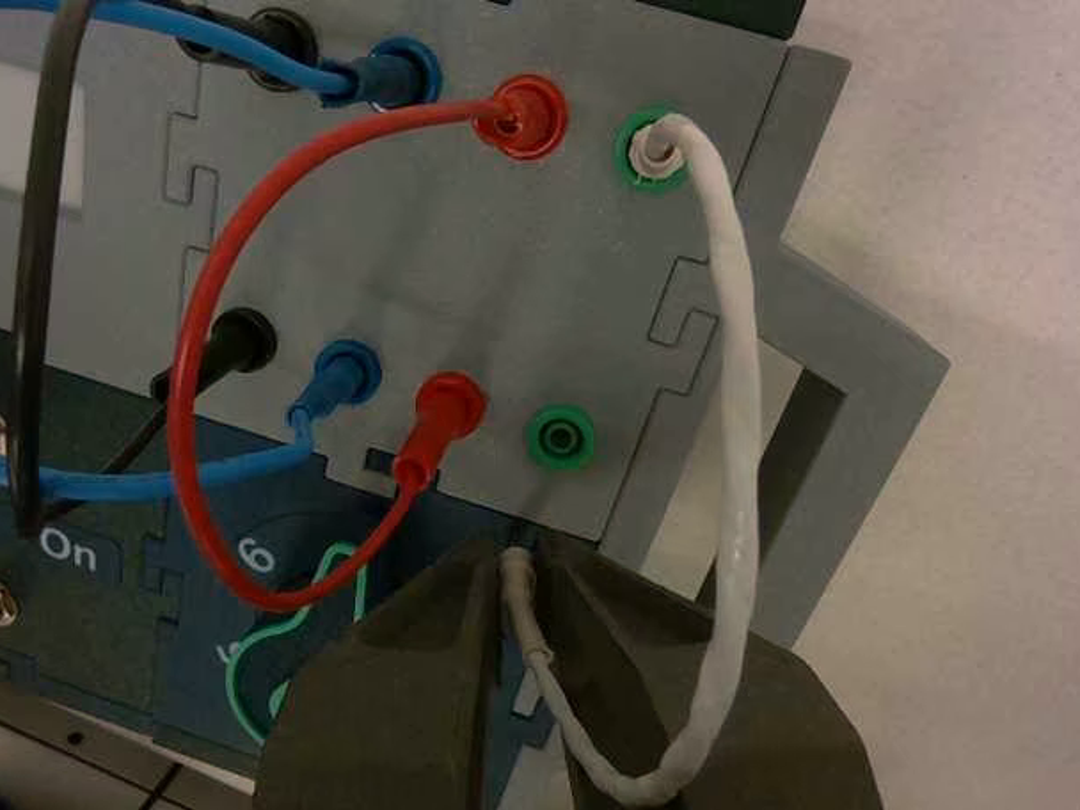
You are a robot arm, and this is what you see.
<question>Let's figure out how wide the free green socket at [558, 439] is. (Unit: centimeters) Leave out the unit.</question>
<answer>1.3</answer>
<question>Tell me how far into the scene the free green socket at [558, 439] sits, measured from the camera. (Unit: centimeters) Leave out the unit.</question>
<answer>15.4</answer>
